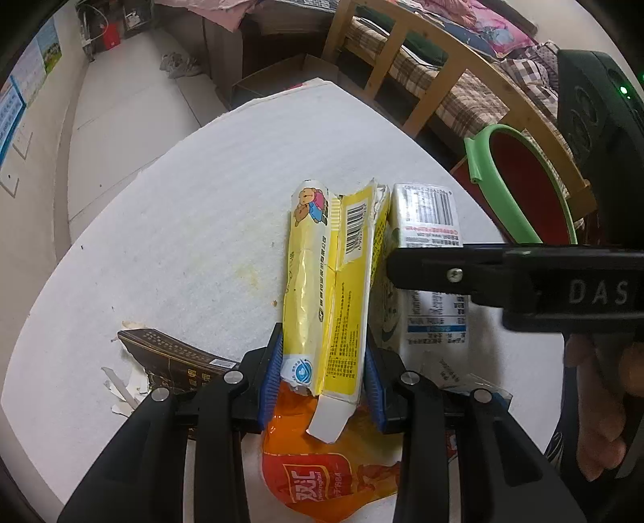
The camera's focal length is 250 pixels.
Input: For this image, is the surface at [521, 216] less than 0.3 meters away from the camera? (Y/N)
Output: Y.
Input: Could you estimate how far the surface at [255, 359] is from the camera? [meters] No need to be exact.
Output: Approximately 0.09 meters.
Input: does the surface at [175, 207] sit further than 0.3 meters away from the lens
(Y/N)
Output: N.
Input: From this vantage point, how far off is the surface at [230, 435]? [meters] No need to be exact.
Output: Approximately 0.05 meters.
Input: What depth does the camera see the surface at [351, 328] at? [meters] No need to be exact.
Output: Approximately 0.11 meters.
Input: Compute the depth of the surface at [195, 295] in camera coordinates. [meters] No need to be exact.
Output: Approximately 0.13 meters.
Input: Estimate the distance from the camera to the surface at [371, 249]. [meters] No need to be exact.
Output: Approximately 0.12 meters.
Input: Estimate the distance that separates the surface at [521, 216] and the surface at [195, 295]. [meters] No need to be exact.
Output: Approximately 0.29 meters.
